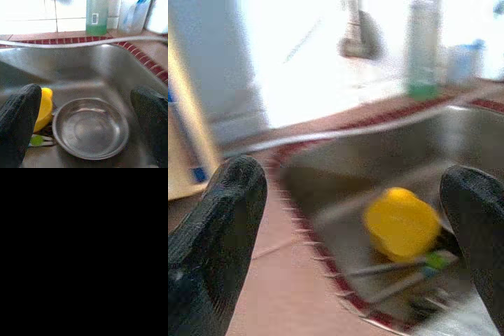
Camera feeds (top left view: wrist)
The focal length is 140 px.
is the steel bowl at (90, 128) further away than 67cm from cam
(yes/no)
no
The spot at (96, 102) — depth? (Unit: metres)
Its depth is about 0.366m.
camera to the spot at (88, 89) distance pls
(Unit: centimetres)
Looks like 40.9cm.
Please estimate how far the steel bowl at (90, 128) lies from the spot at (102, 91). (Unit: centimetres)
Just about 11.9cm.
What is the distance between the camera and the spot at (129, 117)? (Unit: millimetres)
326mm from the camera.
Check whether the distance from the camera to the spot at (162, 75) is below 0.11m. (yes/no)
no
